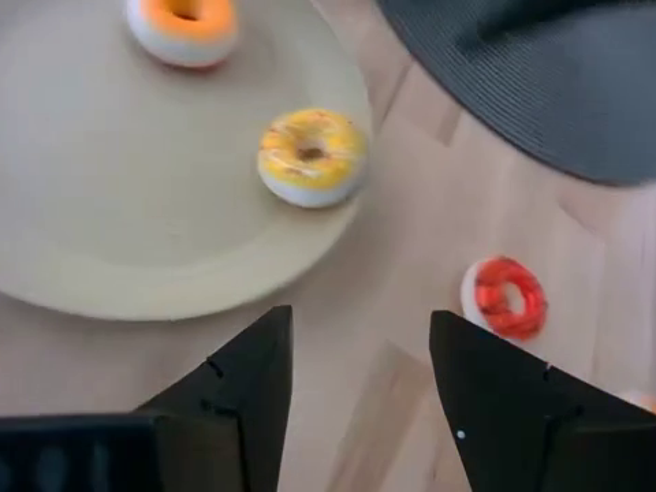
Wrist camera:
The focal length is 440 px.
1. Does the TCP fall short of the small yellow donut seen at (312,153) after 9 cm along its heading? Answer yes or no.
Yes
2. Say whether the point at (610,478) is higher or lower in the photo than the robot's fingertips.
In the photo, the point at (610,478) appears lower than the robot's fingertips.
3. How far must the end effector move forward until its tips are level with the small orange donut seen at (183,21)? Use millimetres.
I'd say 124 mm.
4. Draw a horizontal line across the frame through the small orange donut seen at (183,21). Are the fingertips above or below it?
In the frame, the fingertips are below the small orange donut seen at (183,21).
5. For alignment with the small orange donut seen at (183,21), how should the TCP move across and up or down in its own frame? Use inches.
It's 3 in to the left and 3 in up.
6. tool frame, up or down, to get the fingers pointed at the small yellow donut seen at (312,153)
For pointing at the small yellow donut seen at (312,153), the required vertical shift in the tool frame is up.
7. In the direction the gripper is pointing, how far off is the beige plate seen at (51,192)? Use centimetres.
The beige plate seen at (51,192): 7 cm.
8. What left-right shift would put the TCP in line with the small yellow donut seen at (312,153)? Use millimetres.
Looks like 18 mm to the left.
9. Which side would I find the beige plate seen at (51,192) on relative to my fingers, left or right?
Left!
